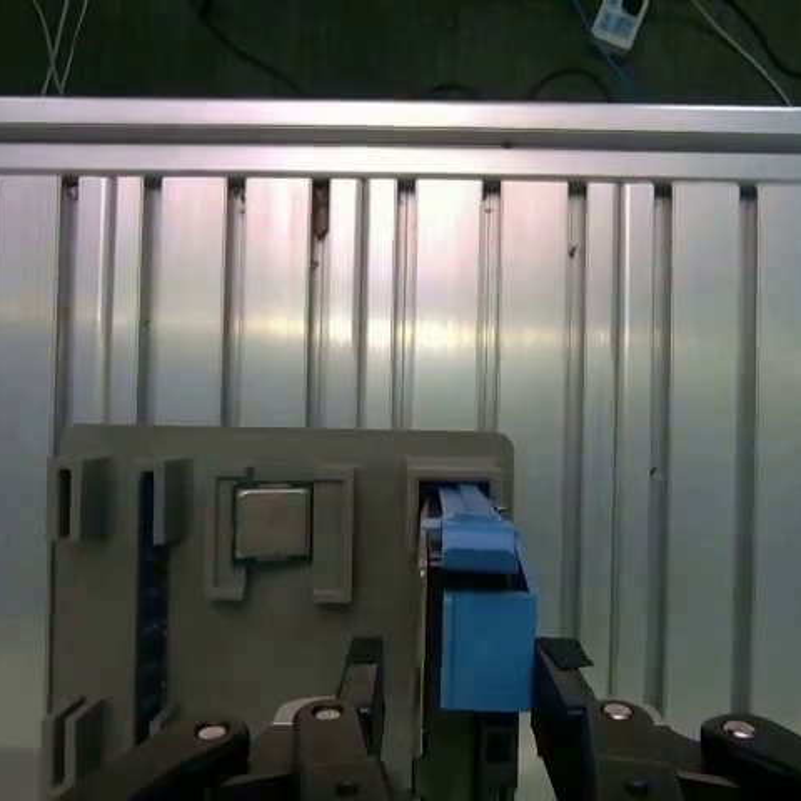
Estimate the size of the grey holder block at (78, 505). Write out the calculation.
Physical span ≈ 3.4 cm
Endpoints: (78, 541), (80, 459)
Span in the image = sqrt((80 - 78)^2 + (541 - 459)^2) = 82 px
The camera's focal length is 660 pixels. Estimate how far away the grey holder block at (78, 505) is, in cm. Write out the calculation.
Depth = focal length * physical span / span in the image = 660 * 3.4 / 82 = 27.4 cm
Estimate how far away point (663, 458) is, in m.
0.308
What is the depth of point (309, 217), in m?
0.310
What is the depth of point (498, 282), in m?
0.309
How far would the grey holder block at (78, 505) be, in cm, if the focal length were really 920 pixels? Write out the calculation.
Depth = focal length * physical span / span in the image = 920 * 3.4 / 82 = 38.1 cm
